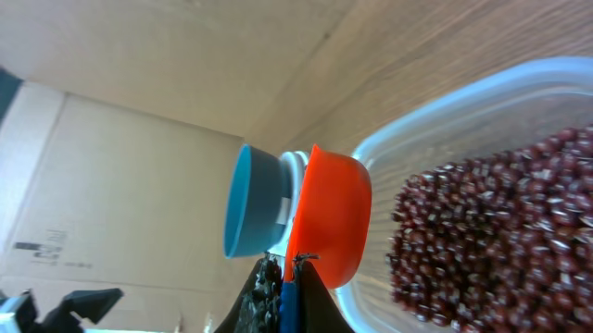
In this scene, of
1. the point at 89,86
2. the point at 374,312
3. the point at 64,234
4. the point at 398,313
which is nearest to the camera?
the point at 398,313

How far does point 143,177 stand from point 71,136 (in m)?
0.27

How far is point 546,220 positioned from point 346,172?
0.283ft

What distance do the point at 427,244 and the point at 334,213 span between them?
9.2cm

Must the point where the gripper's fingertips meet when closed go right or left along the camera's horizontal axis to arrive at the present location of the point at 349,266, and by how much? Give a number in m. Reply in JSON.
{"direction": "right", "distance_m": 0.022}

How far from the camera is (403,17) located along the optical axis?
310 mm

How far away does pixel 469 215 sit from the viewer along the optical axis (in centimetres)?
15.9

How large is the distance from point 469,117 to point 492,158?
0.132 ft

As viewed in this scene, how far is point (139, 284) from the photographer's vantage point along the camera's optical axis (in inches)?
42.66

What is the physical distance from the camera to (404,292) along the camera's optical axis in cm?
18.0

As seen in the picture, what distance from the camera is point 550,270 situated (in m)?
0.12

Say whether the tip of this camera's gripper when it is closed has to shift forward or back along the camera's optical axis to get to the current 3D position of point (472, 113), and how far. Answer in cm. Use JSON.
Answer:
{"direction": "forward", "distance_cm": 3.3}

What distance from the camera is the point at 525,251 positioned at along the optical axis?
5.09 inches

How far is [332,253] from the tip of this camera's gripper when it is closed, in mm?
25

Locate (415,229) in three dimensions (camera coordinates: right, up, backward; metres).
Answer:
(0.076, -0.040, -0.187)

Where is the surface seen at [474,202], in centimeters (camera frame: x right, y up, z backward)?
(9.5, -1.9, -15.8)

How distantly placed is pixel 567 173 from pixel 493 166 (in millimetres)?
34

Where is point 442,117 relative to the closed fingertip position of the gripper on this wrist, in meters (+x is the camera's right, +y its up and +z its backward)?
(0.069, 0.057, -0.044)

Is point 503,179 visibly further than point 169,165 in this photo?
No

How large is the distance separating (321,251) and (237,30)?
1.715 feet

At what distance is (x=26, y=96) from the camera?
100.3 cm

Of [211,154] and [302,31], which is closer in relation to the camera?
[302,31]

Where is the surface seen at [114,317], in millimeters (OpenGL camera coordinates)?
(-628, -535, -1043)

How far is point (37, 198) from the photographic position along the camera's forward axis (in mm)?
992

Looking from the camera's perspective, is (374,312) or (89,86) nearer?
(374,312)

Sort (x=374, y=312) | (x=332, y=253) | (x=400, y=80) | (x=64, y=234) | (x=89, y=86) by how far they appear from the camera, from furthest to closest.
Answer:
(x=64, y=234) > (x=89, y=86) > (x=400, y=80) > (x=374, y=312) > (x=332, y=253)

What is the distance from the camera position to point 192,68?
2.325 ft
